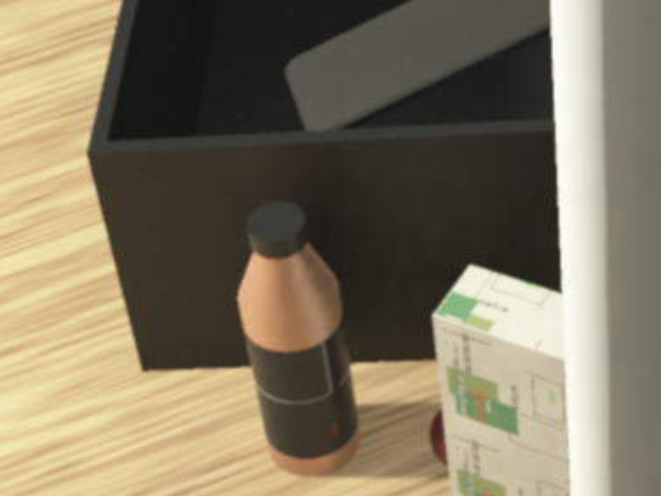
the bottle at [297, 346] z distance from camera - 99.3 cm
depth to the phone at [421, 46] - 111.1 cm
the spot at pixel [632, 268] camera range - 48.4 cm
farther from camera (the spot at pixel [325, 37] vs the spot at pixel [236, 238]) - the spot at pixel [325, 37]
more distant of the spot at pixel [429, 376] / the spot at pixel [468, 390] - the spot at pixel [429, 376]
